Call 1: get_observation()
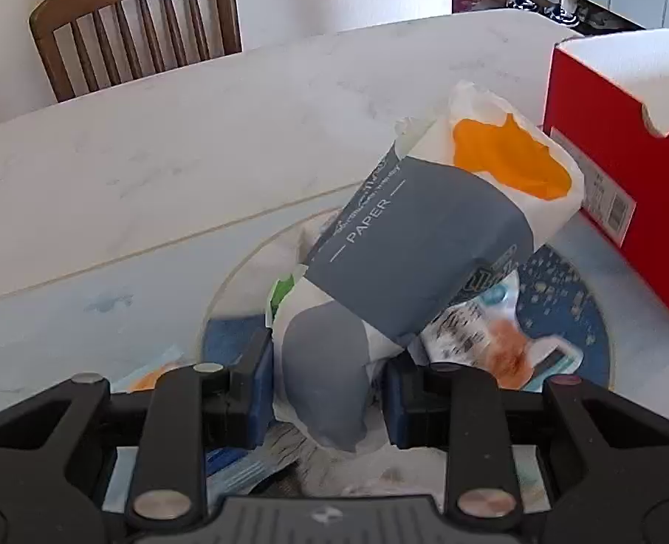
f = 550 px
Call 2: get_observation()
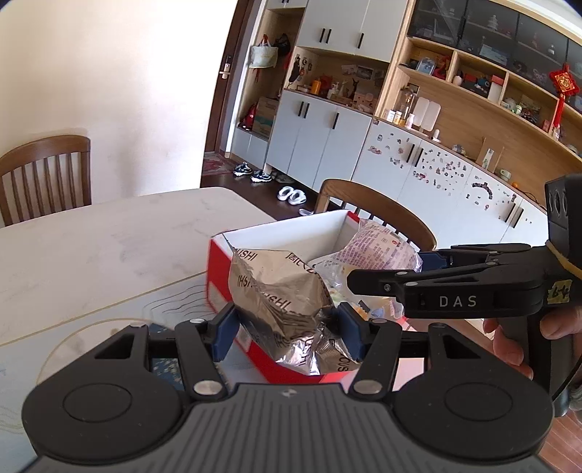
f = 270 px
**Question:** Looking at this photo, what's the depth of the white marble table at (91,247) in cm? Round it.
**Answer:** 38

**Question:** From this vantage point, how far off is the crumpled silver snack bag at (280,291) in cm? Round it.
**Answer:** 12

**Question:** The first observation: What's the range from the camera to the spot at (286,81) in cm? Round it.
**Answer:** 55

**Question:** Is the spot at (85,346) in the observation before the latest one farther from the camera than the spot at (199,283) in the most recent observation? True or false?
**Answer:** false

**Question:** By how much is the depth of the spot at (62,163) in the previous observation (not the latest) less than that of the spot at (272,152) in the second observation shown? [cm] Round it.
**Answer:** 215

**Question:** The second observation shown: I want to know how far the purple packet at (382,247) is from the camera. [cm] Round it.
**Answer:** 20

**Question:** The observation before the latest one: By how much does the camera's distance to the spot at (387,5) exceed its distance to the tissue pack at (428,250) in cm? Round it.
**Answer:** 118

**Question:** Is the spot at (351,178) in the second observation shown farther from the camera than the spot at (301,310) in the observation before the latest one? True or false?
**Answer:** true

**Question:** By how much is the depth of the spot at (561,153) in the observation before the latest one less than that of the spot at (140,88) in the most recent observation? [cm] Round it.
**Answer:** 75

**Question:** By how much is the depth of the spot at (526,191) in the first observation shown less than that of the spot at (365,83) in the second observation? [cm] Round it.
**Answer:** 195

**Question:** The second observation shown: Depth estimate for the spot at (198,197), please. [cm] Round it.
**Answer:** 62

